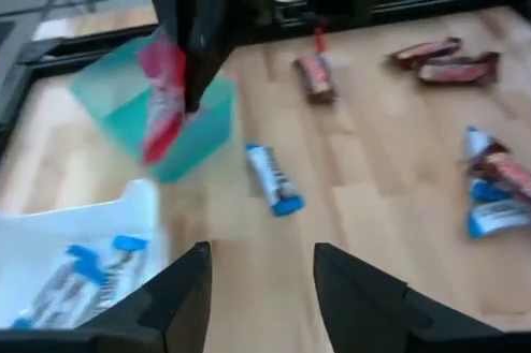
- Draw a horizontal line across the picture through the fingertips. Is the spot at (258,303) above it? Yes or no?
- No.
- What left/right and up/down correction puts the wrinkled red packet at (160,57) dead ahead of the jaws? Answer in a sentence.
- That's 5.2 cm left and 6.2 cm up.
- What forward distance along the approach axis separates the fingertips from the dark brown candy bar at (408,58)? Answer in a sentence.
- It's 38.0 cm.
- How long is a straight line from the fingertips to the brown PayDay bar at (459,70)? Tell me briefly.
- approx 43.5 cm
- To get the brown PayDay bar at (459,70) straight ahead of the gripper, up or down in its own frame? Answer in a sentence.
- In the gripper frame, pointing straight at the brown PayDay bar at (459,70) requires the gripper to move up.
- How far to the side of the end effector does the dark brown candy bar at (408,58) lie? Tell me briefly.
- For the dark brown candy bar at (408,58): 21.5 cm right.
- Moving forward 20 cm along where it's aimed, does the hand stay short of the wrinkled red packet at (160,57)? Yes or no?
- No
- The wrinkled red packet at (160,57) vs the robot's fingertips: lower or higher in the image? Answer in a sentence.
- In the image, the wrinkled red packet at (160,57) appears higher than the robot's fingertips.
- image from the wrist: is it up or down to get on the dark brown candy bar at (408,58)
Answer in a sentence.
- The gripper should go up.
